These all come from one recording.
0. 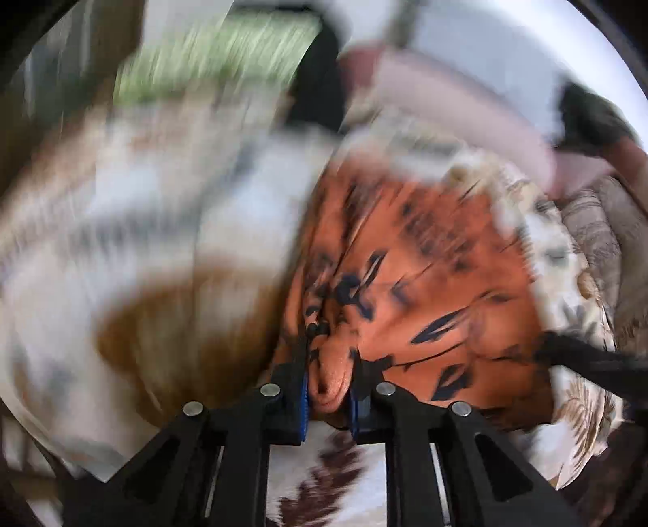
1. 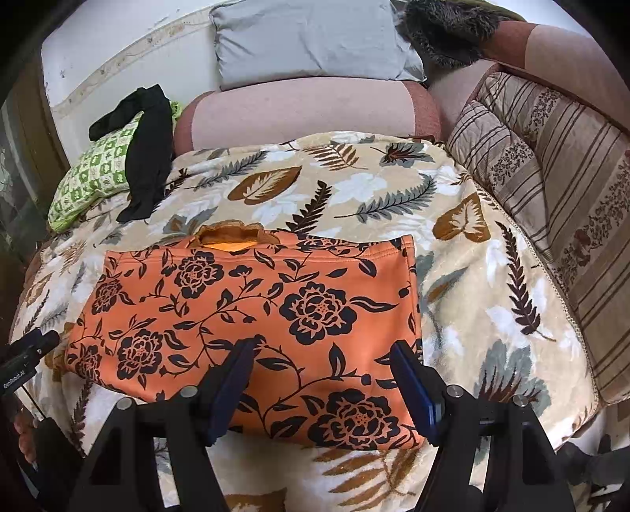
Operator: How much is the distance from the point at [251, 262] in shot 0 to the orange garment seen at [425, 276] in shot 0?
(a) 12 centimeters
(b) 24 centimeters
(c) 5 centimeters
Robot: a
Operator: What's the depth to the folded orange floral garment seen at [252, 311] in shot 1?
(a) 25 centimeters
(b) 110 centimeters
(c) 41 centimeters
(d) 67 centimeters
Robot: a
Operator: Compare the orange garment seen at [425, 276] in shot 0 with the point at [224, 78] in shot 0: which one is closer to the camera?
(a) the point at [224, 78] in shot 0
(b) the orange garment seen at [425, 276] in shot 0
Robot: b
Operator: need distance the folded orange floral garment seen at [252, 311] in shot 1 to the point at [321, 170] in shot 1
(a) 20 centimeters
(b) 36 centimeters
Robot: b
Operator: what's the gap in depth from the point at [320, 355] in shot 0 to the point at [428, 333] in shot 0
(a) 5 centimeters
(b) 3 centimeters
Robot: b
